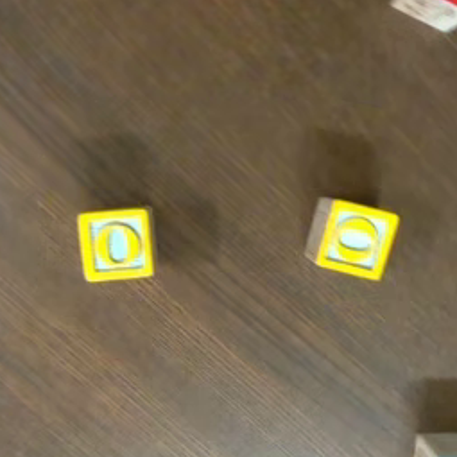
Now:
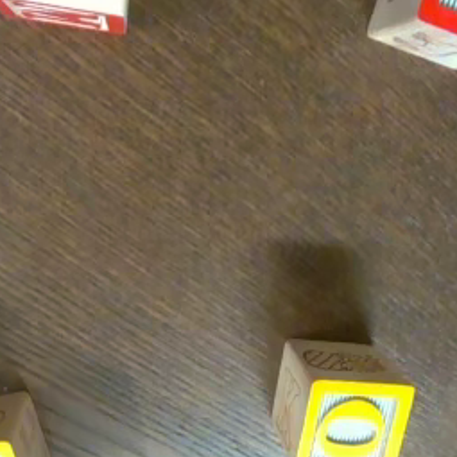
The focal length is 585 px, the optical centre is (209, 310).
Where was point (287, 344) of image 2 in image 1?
[320, 200]
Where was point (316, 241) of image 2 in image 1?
[347, 132]
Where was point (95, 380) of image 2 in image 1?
[195, 206]
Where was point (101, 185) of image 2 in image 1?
[219, 78]
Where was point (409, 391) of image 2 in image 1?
[395, 219]
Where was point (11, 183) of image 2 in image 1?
[167, 70]
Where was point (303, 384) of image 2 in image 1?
[328, 207]
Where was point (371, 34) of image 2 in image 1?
[392, 4]
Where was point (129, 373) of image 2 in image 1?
[217, 205]
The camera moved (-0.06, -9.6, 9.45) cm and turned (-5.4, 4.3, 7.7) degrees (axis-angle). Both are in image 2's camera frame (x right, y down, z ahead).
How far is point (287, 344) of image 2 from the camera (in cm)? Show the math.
Same point in image 1: (320, 200)
Lens distortion: small
With the camera's turn undone = (320, 200) rotated by (5.4, -4.3, -7.7) degrees = (258, 132)
Shift in y = 132 - 344 = -212 px
Pixels from centre = 132 - 310 = -178 px
Depth = (focal length · move down - pixels from centre · move ahead) / shift = (585 · (-9.6) - (-178) · 9.45) / (-212) = (-5616 - (-1682.1)) / (-212) = -3933.9 / (-212) = 18.6 cm
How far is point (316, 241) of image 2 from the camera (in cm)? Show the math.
Same point in image 1: (347, 132)
Lens distortion: small
With the camera's turn undone = (347, 132) rotated by (5.4, -4.3, -7.7) degrees = (276, 58)
Shift in y = 58 - 241 = -183 px
Pixels from centre = 58 - 310 = -252 px
Depth = (focal length · move down - pixels from centre · move ahead) / shift = (585 · (-9.6) - (-252) · 9.45) / (-183) = (-5616 - (-2381.4)) / (-183) = -3234.6 / (-183) = 17.7 cm
